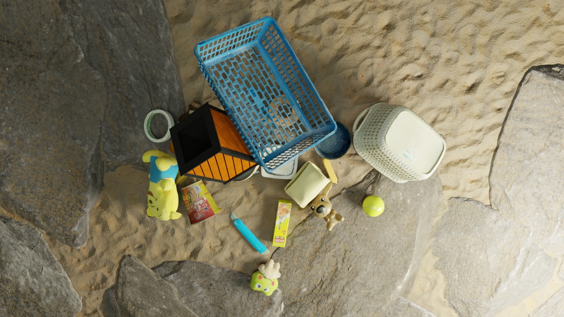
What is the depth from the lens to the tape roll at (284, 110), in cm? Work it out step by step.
Opposite edges: (273, 97), (289, 126)
Actual span across the view: about 9.5 cm
Span in pixels = sqrt((289 - 273)^2 + (126 - 97)^2) = 33 px
Focal length: about 400 px
Depth = focal length * actual span / span in pixels = 400 * 9.5 / 33 = 115.2 cm
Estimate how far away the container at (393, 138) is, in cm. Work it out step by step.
Opposite edges: (359, 114), (434, 171)
Actual span across the view: about 26.7 cm
Span in pixels = sqrt((434 - 359)^2 + (171 - 114)^2) = 94 px
Depth = focal length * actual span / span in pixels = 400 * 26.7 / 94 = 113.6 cm
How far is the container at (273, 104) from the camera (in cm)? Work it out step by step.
Opposite edges: (228, 30), (302, 153)
Actual span across the view: about 37.8 cm
Span in pixels = sqrt((302 - 228)^2 + (153 - 30)^2) = 144 px
Depth = focal length * actual span / span in pixels = 400 * 37.8 / 144 = 105.0 cm
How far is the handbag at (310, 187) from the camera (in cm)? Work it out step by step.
Opposite edges: (291, 198), (320, 169)
Actual span across the view: about 12.2 cm
Span in pixels = sqrt((320 - 291)^2 + (198 - 169)^2) = 41 px
Depth = focal length * actual span / span in pixels = 400 * 12.2 / 41 = 119.0 cm
